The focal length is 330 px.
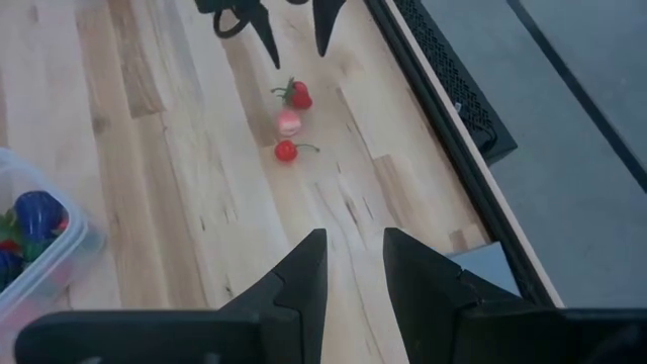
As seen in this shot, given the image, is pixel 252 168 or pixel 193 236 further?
pixel 252 168

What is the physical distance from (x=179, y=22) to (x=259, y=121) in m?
0.194

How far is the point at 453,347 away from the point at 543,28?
2247 millimetres

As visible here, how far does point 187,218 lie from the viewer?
360 mm

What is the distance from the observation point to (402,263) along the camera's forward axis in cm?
8.5

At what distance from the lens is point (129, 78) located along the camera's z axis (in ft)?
1.358

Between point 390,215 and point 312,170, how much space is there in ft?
0.351

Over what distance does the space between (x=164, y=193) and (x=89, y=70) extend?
0.657 feet

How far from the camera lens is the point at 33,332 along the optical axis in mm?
36

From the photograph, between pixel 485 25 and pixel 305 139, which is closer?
pixel 305 139

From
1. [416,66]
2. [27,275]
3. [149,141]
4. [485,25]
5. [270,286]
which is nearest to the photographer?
[270,286]

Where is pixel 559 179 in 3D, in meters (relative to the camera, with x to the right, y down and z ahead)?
(1.026, -0.018, 1.429)

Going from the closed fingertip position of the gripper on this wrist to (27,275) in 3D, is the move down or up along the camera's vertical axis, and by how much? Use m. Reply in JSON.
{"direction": "down", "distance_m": 0.052}

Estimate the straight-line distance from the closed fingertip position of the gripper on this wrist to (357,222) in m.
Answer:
0.273

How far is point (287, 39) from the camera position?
463mm

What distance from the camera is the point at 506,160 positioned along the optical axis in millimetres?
1434

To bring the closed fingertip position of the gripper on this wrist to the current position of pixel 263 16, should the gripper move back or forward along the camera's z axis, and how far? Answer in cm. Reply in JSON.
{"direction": "forward", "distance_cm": 19.5}

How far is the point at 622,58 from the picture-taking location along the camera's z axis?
69.22 inches

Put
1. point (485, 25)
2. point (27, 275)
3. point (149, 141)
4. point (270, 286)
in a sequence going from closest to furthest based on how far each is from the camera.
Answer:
point (270, 286) → point (27, 275) → point (149, 141) → point (485, 25)

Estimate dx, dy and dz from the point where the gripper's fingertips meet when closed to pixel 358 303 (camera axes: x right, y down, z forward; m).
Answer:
(0.024, 0.109, 0.240)

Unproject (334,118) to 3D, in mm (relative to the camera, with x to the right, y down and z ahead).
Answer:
(11, -84, 426)

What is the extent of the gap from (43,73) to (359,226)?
0.432m

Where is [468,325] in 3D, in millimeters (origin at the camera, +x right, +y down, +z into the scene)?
(24, 24, 55)

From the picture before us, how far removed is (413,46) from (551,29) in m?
1.834

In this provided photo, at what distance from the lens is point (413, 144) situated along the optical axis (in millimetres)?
425

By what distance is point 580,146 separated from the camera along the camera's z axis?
1511mm
